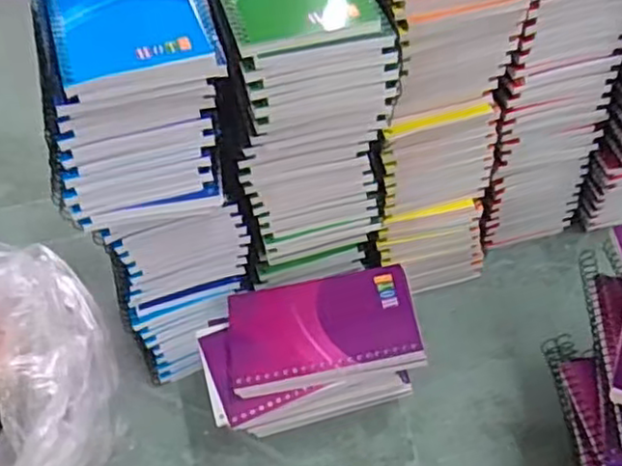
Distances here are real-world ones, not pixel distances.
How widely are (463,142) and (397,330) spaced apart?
154mm

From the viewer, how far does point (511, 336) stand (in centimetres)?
55.0

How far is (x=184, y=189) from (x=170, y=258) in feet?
0.265

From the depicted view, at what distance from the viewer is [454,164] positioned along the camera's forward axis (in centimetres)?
51.4

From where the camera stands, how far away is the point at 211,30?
421 millimetres

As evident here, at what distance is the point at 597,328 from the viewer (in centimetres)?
41.1

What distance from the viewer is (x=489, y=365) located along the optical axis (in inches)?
21.15

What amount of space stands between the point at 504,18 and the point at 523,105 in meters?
0.087

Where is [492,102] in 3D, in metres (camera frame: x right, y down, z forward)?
(0.134, -0.094, 0.484)

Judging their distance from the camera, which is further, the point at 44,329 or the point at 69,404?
the point at 44,329

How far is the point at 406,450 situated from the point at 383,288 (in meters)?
0.131

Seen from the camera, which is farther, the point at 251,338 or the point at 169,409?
the point at 169,409

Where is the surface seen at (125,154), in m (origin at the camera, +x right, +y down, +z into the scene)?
(-0.108, -0.045, 0.419)

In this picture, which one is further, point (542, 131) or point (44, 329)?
point (44, 329)

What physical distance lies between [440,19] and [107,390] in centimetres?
35.0

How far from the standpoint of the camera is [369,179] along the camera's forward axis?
1.580ft

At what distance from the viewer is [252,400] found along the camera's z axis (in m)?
0.455

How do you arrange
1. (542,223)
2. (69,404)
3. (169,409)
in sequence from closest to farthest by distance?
(69,404)
(169,409)
(542,223)

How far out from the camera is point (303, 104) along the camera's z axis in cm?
41.2

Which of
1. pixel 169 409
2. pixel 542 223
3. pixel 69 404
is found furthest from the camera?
pixel 542 223

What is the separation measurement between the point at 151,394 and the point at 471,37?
0.378 metres

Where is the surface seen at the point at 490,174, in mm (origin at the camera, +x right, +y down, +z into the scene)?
(147, -47, 530)

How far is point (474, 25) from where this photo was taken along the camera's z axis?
0.431 metres
